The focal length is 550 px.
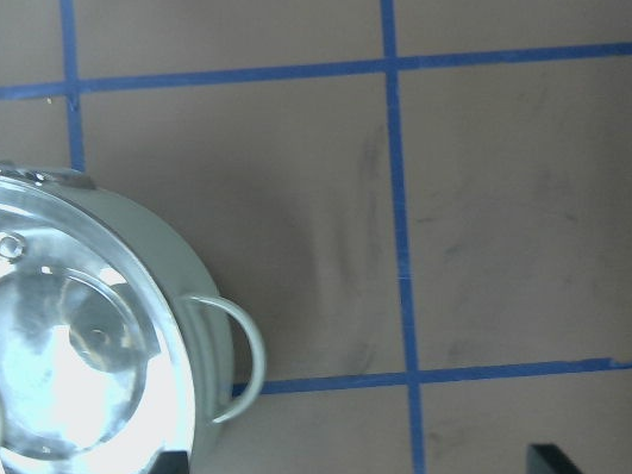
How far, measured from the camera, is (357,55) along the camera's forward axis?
1.384ft

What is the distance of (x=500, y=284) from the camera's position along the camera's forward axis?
424 mm

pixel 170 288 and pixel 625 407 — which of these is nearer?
pixel 170 288

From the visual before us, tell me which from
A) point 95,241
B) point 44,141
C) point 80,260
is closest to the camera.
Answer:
point 95,241

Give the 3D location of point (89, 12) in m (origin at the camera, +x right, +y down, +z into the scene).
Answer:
(-0.171, -0.170, 0.420)

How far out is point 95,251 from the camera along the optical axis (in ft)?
1.031

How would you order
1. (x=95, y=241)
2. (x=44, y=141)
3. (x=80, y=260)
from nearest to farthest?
(x=95, y=241)
(x=80, y=260)
(x=44, y=141)

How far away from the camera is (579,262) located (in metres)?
0.424

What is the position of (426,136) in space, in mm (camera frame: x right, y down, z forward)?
(85, -77, 423)

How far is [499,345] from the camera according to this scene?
42.4 centimetres

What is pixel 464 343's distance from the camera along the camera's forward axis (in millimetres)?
424

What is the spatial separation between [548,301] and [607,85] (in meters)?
0.172

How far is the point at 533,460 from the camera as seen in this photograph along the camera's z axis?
5.42 inches

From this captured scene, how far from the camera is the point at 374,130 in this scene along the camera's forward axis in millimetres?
423

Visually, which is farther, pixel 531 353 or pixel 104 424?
pixel 531 353

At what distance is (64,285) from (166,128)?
142 mm

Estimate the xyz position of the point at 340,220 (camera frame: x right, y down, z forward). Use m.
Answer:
(0.019, -0.012, 0.423)

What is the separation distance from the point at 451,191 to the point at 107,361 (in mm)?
274

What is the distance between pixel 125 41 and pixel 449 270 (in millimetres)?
302

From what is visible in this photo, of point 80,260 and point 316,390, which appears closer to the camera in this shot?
point 80,260

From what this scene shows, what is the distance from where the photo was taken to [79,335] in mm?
357

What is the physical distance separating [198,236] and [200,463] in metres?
0.177

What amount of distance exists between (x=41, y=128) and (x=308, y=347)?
26.4 cm
